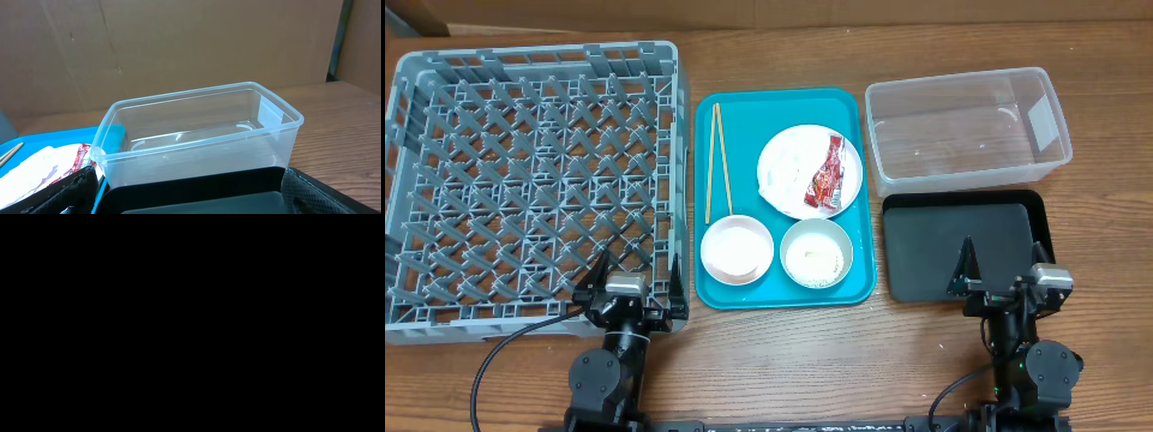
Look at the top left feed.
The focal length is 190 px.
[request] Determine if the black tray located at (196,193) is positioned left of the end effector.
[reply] no
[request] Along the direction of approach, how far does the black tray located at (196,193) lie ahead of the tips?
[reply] 0.130 metres
